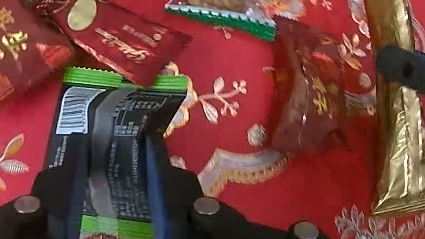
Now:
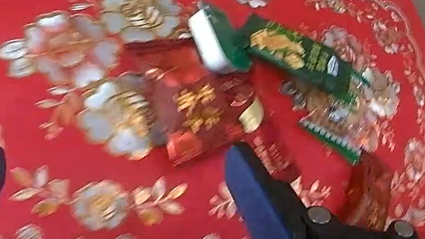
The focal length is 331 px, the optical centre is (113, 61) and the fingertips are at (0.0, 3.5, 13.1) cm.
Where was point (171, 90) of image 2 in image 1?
out of view
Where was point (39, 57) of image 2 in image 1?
out of view
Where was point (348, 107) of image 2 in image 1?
out of view
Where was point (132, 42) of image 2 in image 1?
out of view
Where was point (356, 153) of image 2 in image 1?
[268, 26]
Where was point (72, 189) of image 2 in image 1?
out of view
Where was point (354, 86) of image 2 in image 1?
out of view
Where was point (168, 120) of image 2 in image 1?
out of view
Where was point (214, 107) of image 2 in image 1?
[17, 30]
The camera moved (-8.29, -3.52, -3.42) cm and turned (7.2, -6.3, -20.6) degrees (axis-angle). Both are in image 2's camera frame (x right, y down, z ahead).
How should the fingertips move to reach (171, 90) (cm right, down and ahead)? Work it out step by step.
In image 1: out of view, so can't triangulate
Depth by eye ≈ 18.9 cm
Right of the camera = (x - centre x) × depth / focal length = (171 - 113) × 18.9 / 331 = 3.3 cm
Down from the camera = (y - centre y) × depth / focal length = (90 - 61) × 18.9 / 331 = 1.7 cm
From the fingertips = (right, down, depth) - fingertips = (3.3, 1.7, 18.9) - (0.0, 3.5, 13.1) = (3.3, -1.8, 5.8) cm
Would closing now pinch that exact spot? no
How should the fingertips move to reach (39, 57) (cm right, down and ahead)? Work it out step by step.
In image 1: out of view, so can't triangulate
Depth by eye ≈ 20.8 cm
Right of the camera = (x - centre x) × depth / focal length = (39 - 113) × 20.8 / 331 = -4.7 cm
Down from the camera = (y - centre y) × depth / focal length = (57 - 61) × 20.8 / 331 = -0.3 cm
From the fingertips = (right, down, depth) - fingertips = (-4.7, -0.3, 20.8) - (0.0, 3.5, 13.1) = (-4.7, -3.8, 7.7) cm
Would closing now pinch that exact spot? no
